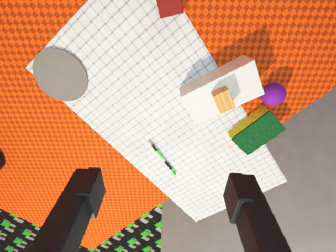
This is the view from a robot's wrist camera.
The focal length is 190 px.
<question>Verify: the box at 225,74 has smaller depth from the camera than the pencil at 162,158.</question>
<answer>yes</answer>
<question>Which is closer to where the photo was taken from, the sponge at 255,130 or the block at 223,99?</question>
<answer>the block</answer>
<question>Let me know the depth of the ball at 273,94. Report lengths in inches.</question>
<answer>approximately 12.9 in</answer>
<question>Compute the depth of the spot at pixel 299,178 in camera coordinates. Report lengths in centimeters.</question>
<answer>approximately 64.1 cm</answer>
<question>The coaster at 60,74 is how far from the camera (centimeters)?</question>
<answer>approximately 34.6 cm</answer>
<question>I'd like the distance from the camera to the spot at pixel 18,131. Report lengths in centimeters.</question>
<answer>approximately 41.2 cm</answer>
